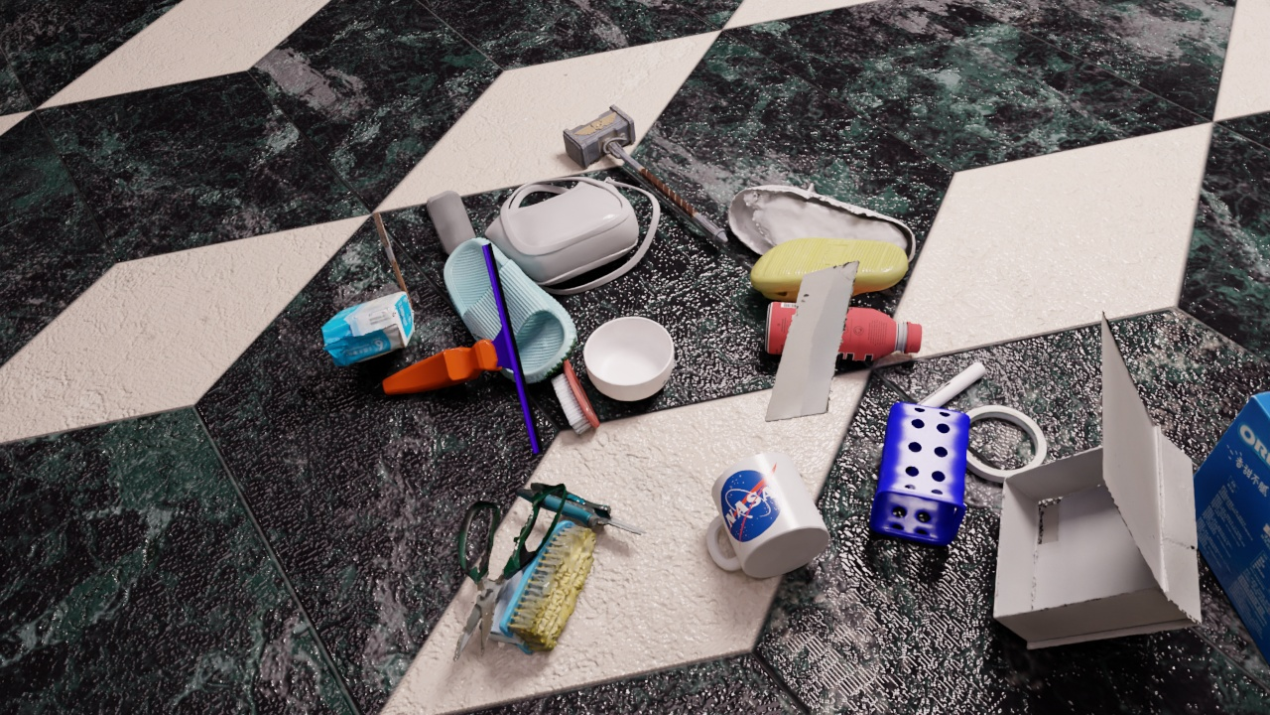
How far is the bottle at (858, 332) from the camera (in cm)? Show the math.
Edge pixels: (765, 328), (921, 338)
Actual span parallel to the image plane ≈ 18.3 cm
Span in the image = √((921 - 765)² + (338 - 328)²) = 156 px
Focal length ≈ 910 px
Distance = focal length × actual span / span in the image = 910 × 18.3 / 156 = 106.8 cm
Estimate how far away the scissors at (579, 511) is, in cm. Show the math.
Edge pixels: (518, 489), (643, 532)
Actual span parallel to the image plane ≈ 14.2 cm
Span in the image = √((643 - 518)² + (532 - 489)²) = 132 px
Distance = focal length × actual span / span in the image = 910 × 14.2 / 132 = 97.9 cm
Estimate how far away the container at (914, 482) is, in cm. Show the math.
Edge pixels: (937, 407), (913, 541)
Actual span parallel to the image plane ≈ 13.9 cm
Span in the image = √((937 - 913)² + (541 - 407)²) = 136 px
Distance = focal length × actual span / span in the image = 910 × 13.9 / 136 = 93.0 cm
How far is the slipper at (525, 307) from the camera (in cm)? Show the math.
Edge pixels: (448, 257), (562, 361)
Actual span parallel to the image plane ≈ 19.2 cm
Span in the image = √((562 - 448)² + (361 - 257)²) = 154 px
Distance = focal length × actual span / span in the image = 910 × 19.2 / 154 = 113.5 cm
